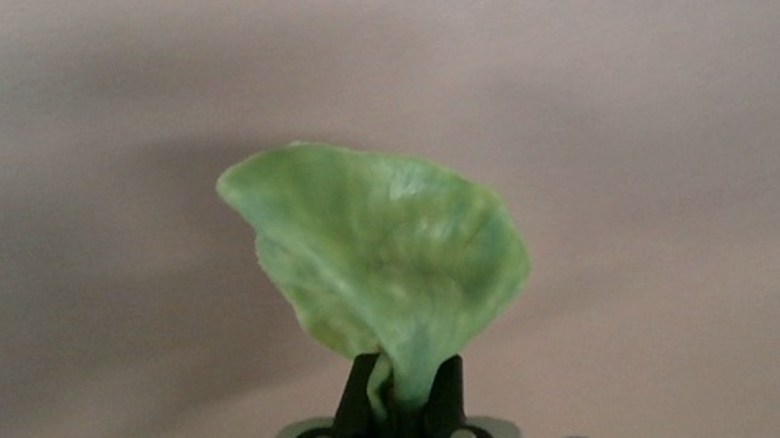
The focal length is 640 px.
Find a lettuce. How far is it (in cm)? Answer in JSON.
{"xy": [377, 259], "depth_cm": 14.1}
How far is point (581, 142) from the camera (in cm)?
25.5
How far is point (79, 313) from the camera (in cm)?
23.9
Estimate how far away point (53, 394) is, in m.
0.246
